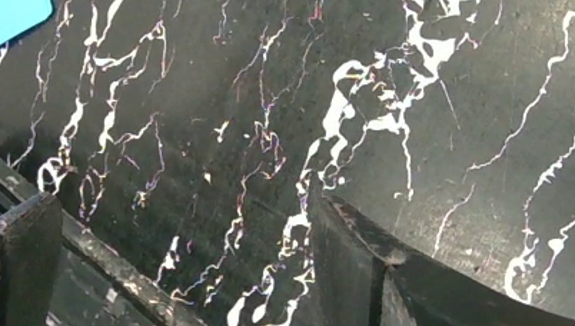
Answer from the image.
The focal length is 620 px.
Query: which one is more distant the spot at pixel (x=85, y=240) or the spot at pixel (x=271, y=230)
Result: The more distant is the spot at pixel (x=85, y=240).
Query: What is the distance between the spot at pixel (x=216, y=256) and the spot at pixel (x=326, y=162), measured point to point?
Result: They're about 0.11 m apart.
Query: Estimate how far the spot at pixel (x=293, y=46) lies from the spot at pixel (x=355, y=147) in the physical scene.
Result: 0.08 m
